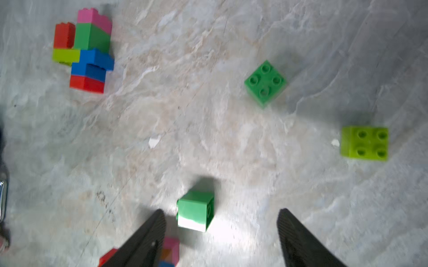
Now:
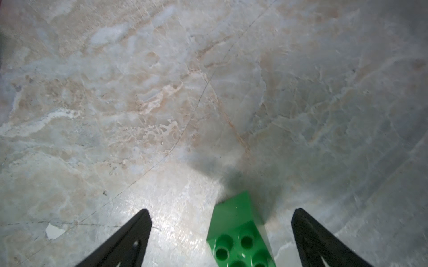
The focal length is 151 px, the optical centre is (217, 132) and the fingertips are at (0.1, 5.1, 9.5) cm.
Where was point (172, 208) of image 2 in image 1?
[220, 102]
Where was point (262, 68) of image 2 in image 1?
[256, 0]
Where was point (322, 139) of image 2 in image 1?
[306, 24]
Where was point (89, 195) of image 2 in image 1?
[170, 112]
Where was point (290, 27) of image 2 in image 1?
out of view
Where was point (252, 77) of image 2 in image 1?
[251, 6]
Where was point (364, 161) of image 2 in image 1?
[338, 26]
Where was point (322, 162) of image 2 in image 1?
[309, 37]
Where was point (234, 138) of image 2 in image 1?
[250, 45]
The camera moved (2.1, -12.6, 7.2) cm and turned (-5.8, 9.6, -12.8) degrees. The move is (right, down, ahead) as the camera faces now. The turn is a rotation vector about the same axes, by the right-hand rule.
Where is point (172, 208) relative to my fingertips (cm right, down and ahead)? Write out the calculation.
In image 1: (220, 102)
Lens distortion: small
Without the rotation = (220, 102) rotated by (5.8, -9.6, 12.8) degrees = (203, 84)
Parallax in y = 84 - 208 = -124 px
Pixels from centre = 84 - 132 = -48 px
Depth = (focal length * move down - pixels from centre * move ahead) / parallax = (151 * (-12.6) - (-48) * 7.2) / (-124) = (-1902.6 - (-345.6)) / (-124) = -1557 / (-124) = 12.6 cm
Right of the camera ~ -3.8 cm
Down from the camera ~ 6.0 cm
From the fingertips = (right, down, depth) - fingertips = (-3.8, 6.0, 12.6) - (0.1, 5.1, 9.5) = (-3.9, 0.9, 3.1) cm
Is that point where the fingertips would close? no
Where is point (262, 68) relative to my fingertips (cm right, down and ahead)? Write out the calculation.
In image 1: (256, 0)
Lens distortion: small, but non-square pixels can throw off triangulation
Depth by eye ~ 12.2 cm
Right of the camera ~ 3.6 cm
Down from the camera ~ -4.8 cm
From the fingertips = (right, down, depth) - fingertips = (3.6, -4.8, 12.2) - (0.1, 5.1, 9.5) = (3.5, -9.9, 2.7) cm
Is that point where the fingertips would close? no
